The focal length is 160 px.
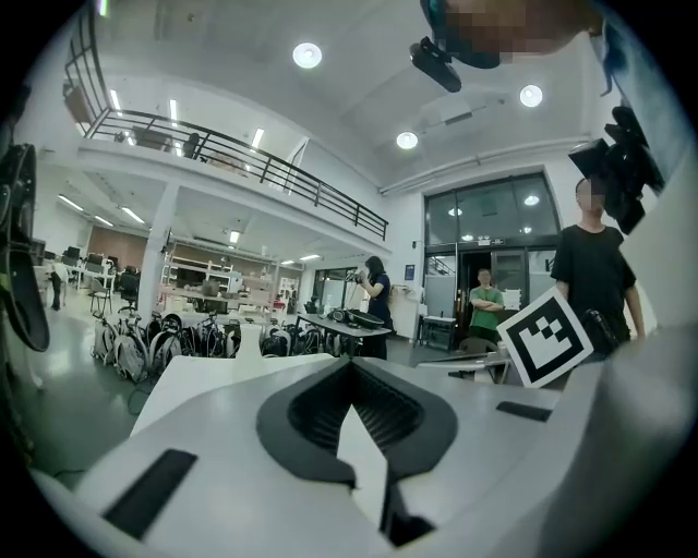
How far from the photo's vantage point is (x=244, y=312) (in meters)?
3.014

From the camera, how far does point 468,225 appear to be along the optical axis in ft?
11.907

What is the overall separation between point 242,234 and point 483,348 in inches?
223.89

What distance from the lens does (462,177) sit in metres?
3.410

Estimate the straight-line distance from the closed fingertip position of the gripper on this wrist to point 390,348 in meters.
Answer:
3.813

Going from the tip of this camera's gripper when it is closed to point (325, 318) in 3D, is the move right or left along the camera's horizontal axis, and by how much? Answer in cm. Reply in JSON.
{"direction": "left", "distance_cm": 30.0}

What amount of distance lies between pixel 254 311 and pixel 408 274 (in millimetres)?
3911

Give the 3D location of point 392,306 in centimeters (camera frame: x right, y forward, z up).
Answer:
(123.8, 453.0, -77.5)

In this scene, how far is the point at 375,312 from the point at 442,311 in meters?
2.672

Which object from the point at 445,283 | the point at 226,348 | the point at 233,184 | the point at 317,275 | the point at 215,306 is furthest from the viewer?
the point at 317,275

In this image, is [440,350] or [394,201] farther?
[394,201]

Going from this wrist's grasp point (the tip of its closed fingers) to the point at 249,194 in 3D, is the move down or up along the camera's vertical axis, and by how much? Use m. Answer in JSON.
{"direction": "up", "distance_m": 1.513}

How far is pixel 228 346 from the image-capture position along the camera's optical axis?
1.588 metres

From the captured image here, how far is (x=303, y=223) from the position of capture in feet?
10.241

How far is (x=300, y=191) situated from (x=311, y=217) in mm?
744

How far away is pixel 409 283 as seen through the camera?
14.035ft

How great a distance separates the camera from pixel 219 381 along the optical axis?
1.253 ft

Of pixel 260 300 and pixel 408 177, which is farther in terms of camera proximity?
pixel 408 177

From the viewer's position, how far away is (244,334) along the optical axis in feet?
1.248

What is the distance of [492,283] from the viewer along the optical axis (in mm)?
3055

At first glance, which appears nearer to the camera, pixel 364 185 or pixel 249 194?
pixel 249 194

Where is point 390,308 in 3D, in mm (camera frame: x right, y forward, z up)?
(1214, 4555, -841)

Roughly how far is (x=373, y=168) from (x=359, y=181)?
0.729 metres

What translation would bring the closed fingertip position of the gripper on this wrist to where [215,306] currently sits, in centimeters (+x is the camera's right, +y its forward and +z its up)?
(-263.9, 262.5, -49.1)

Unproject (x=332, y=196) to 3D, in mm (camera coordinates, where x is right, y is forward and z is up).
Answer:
(-385, 3698, 1989)

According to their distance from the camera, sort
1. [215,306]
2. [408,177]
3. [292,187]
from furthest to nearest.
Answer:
[408,177]
[292,187]
[215,306]

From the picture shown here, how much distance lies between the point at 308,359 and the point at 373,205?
4.990 metres
